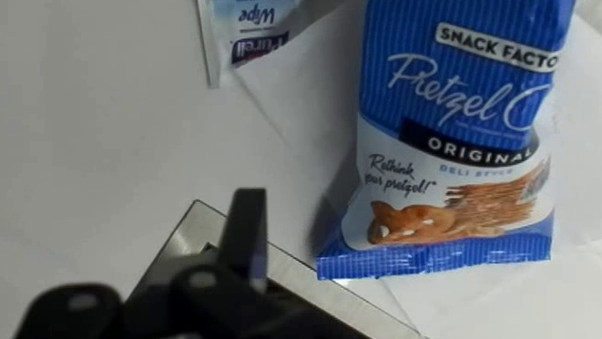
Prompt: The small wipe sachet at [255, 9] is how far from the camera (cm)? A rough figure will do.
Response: 31cm.

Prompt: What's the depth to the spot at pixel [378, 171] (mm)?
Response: 286mm.

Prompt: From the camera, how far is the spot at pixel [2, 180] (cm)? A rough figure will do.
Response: 33cm.

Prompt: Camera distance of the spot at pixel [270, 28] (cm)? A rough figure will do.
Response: 32cm.

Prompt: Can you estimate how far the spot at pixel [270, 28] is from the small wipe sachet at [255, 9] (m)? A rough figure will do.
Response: 0.01m.

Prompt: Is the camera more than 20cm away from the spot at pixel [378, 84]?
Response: Yes.

